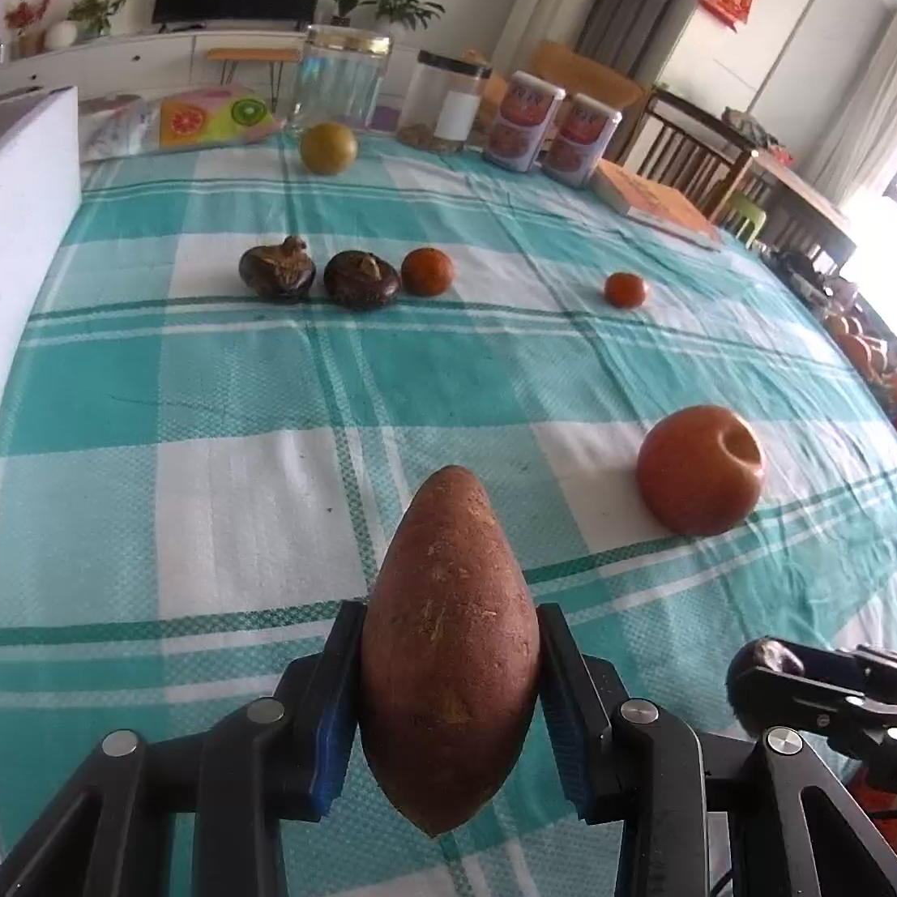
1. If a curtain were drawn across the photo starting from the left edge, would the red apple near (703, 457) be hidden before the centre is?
No.
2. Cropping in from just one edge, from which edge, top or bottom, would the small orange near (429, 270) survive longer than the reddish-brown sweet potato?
Bottom.
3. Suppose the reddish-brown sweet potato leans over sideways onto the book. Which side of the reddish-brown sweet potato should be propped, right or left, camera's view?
Right.
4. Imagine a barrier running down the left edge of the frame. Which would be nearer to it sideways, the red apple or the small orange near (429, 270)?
The small orange.
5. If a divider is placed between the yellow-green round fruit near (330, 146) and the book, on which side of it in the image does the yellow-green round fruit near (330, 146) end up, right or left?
Left.
